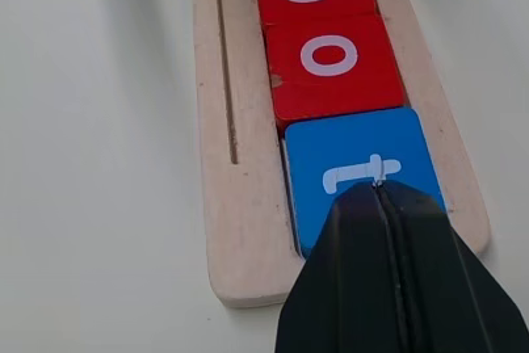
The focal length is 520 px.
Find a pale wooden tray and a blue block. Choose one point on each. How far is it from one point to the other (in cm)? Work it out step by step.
Pale wooden tray: at (255, 263), depth ≈ 11.3 cm
Blue block: at (360, 143), depth ≈ 11.8 cm
Difference in the image plane ≈ 3.5 cm
Depth difference = 11.8 - 11.3 = 0.5 cm
Distance = √(difference in the image plane² + depth difference²) = √(3.5² + 0.5²) = 3.5 cm
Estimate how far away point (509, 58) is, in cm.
14.3
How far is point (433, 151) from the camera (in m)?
0.125
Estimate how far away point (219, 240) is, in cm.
11.6
